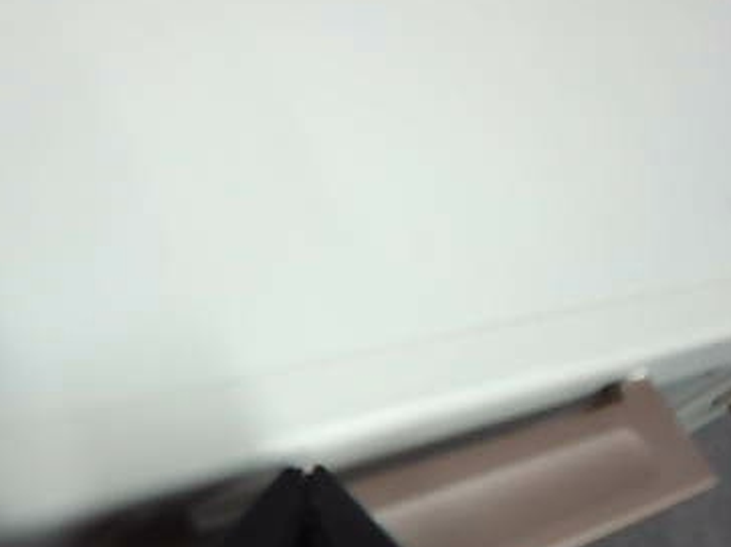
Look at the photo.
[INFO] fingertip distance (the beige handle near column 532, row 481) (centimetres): 6
